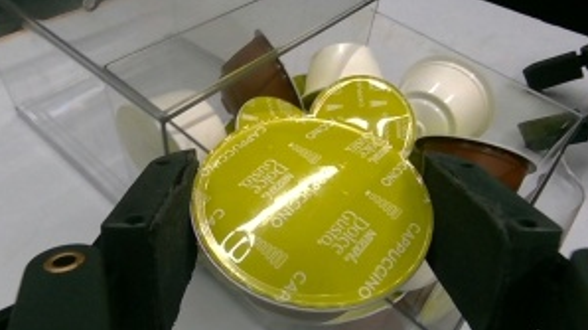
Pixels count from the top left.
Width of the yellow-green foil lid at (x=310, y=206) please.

approx. 5.3 centimeters

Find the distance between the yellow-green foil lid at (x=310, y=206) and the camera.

approx. 9.4 centimeters

